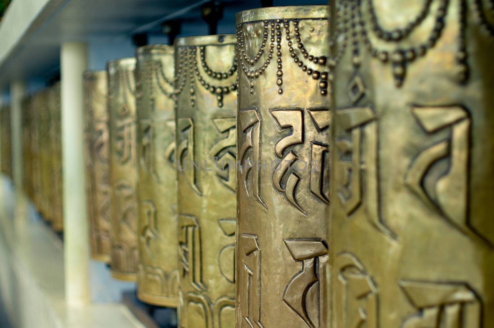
- Okay, and how long is the white pillar at (x=74, y=175)?
1. 6.3 meters
2. 1.6 meters
3. 3.2 meters
4. 0.8 meters
- 4
- What is the length of the cylindrical metal drum at (x=157, y=177) at its widest or tallest, whichever is longer?
1. 0.3 meters
2. 1.2 meters
3. 0.6 meters
- 3
- Estimate how far the white pillar at (x=74, y=175) lies from the top cap of cylinder at (x=282, y=13) in the physical scene.
1. 1.6 meters
2. 6.6 meters
3. 3.2 meters
4. 0.8 meters
- 1
- Estimate depth: the white pillar at (x=74, y=175).
1. 1.7 meters
2. 5.0 meters
3. 2.9 meters
- 3
